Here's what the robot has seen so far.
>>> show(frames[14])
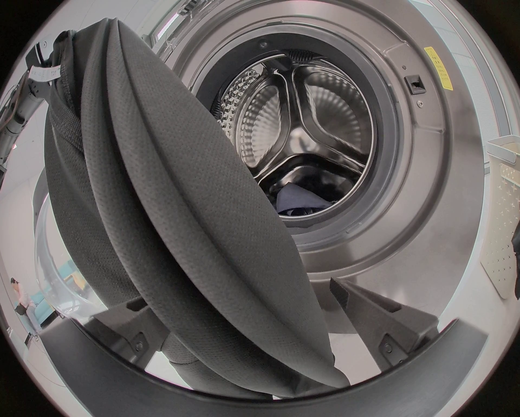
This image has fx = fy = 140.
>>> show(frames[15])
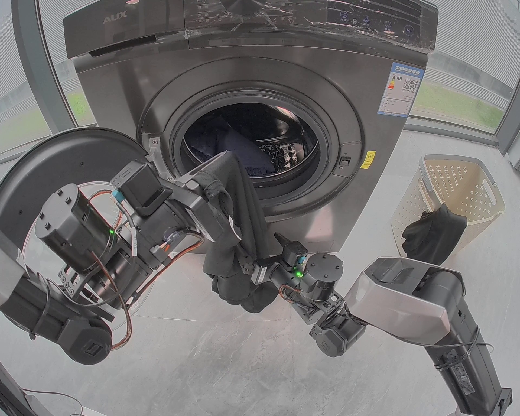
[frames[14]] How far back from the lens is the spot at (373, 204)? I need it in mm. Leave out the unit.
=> 134
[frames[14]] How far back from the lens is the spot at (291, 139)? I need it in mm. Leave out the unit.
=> 397
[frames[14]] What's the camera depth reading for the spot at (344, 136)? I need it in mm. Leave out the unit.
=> 340
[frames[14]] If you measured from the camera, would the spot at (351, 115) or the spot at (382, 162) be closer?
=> spot at (382, 162)
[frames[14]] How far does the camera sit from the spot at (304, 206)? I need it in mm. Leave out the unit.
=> 285
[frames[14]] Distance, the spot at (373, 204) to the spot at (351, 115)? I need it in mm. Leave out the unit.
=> 338
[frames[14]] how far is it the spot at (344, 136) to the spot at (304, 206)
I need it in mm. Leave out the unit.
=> 261
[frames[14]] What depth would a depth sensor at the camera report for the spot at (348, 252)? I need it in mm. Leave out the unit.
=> 178
